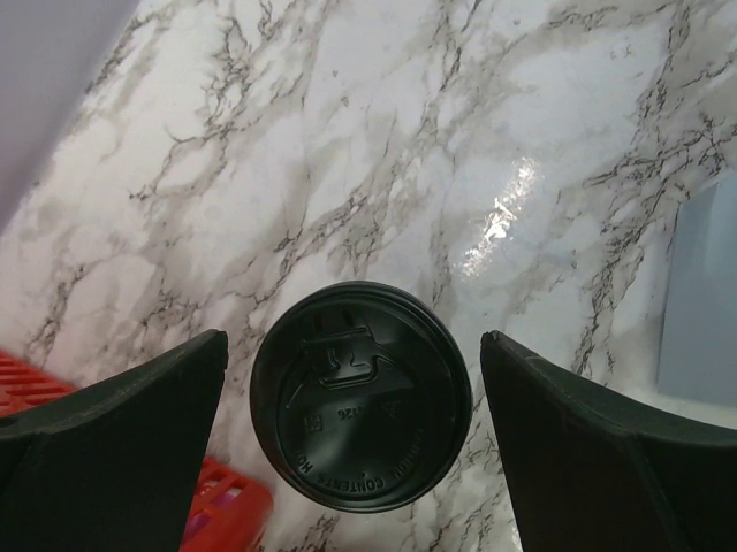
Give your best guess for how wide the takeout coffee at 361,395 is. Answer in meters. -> 0.086 meters
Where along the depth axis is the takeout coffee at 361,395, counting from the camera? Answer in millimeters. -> 171 millimeters
